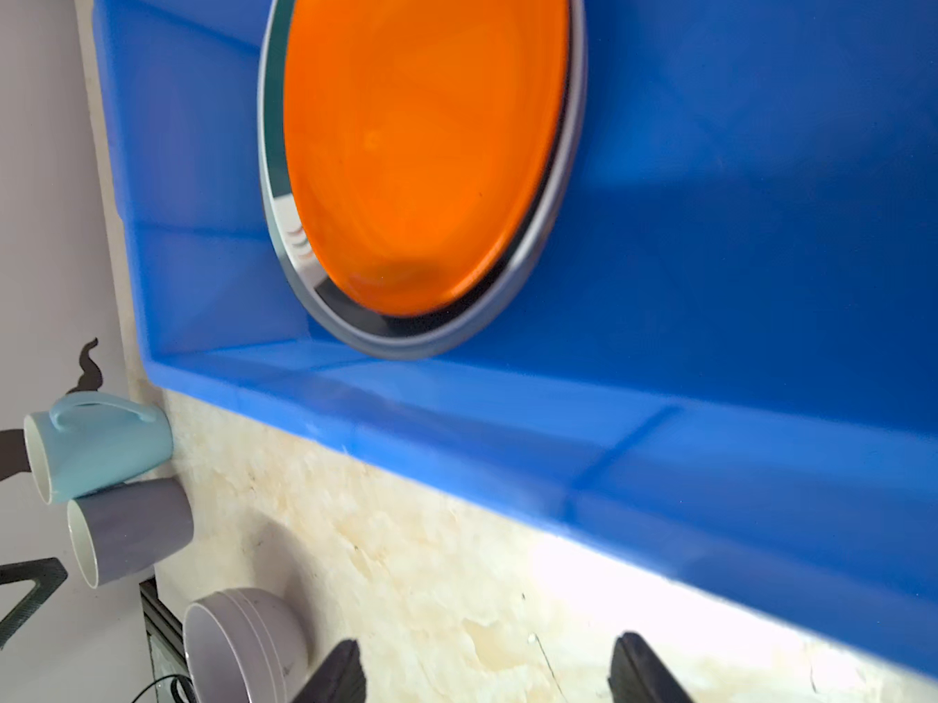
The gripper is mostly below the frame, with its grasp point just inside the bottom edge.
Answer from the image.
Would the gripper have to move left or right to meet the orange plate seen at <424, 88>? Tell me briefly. Left, that's it.
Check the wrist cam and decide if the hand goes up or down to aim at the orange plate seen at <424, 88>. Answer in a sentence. It's up.
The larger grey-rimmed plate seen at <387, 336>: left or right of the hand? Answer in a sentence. The answer is left.
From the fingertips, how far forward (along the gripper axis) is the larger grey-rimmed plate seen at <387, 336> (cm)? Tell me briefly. 14.4 cm or so.
